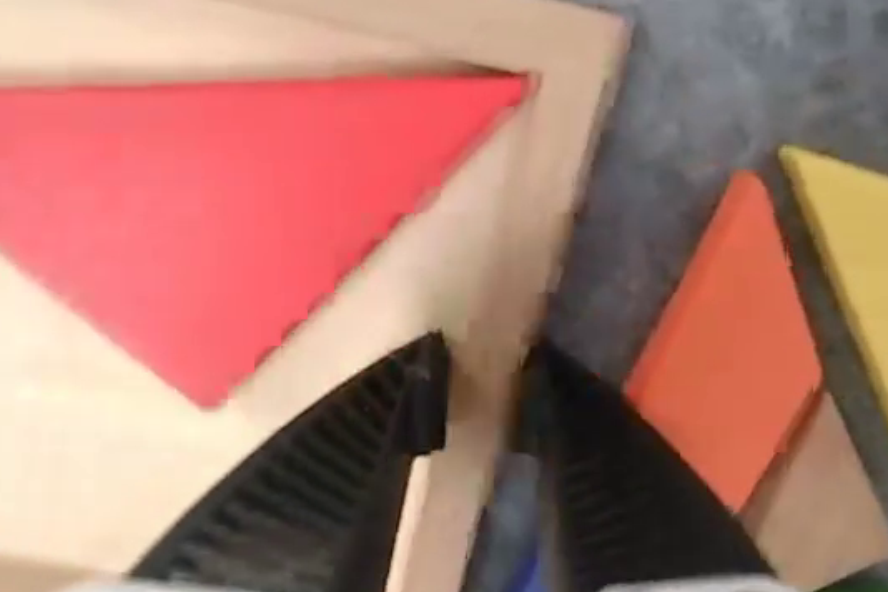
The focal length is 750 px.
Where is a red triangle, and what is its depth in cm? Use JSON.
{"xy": [192, 215], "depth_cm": 11.3}
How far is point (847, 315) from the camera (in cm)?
12.1
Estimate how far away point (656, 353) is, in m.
0.12
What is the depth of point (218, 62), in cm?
11.0
